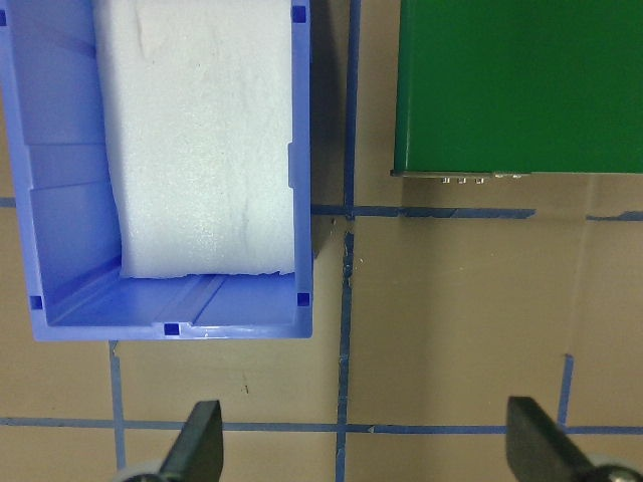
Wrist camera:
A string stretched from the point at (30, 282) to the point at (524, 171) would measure 0.386 m.
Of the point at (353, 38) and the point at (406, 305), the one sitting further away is the point at (406, 305).
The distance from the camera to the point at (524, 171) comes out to 0.384 m.
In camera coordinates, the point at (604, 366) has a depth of 0.510 m.
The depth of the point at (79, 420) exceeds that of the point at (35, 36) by 0.186 m.
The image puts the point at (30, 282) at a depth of 0.331 m.
